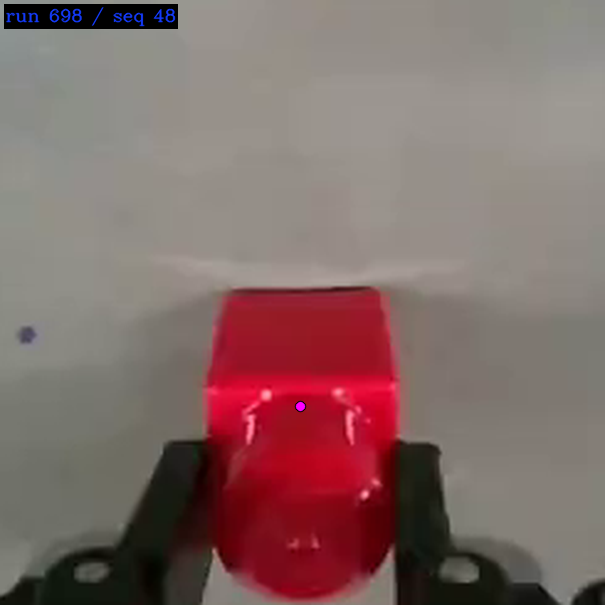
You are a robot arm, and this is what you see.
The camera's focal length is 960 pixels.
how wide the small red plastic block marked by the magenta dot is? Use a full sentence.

The physical width of the small red plastic block marked by the magenta dot comes out to 0.028 m.

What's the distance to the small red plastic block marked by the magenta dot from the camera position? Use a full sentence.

From where the picture was taken, the small red plastic block marked by the magenta dot is about 0.146 m away.

